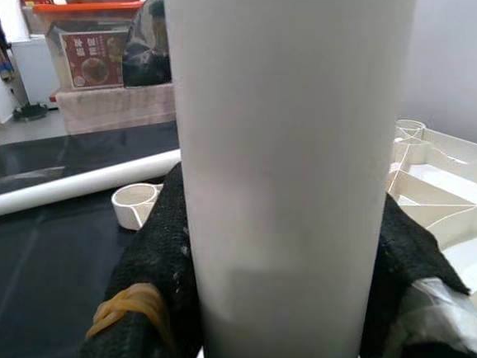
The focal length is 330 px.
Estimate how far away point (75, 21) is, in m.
1.06
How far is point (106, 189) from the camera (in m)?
0.48
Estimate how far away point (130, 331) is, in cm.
5.4
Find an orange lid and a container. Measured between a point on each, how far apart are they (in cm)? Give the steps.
Orange lid: pixel (93, 7), depth ≈ 104.8 cm
Container: pixel (86, 35), depth ≈ 106.4 cm
Offset in the image plane ≈ 8.8 cm
Depth offset = 106.4 − 104.8 = 1.6 cm
Total distance = √(offset in the image plane² + depth offset²) = √(8.8² + 1.6²) = 8.9 cm
